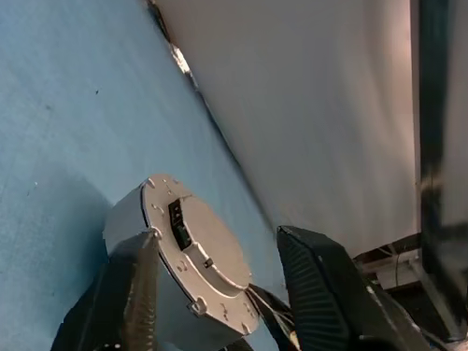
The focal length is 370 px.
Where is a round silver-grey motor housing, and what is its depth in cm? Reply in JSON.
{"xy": [206, 312], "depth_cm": 15.6}
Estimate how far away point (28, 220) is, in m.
0.157
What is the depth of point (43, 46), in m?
0.217
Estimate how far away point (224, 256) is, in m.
0.199
